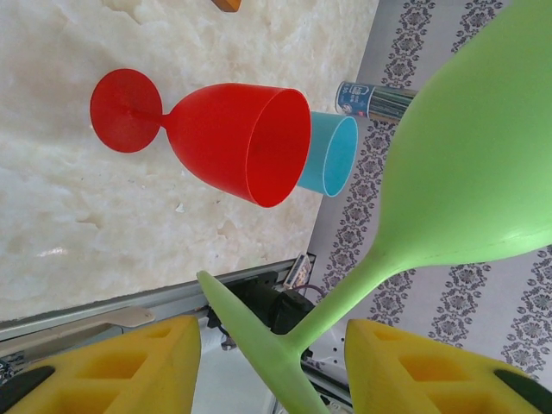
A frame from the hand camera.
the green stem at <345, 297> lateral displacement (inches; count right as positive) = +0.9
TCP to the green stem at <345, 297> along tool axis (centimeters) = 1.7
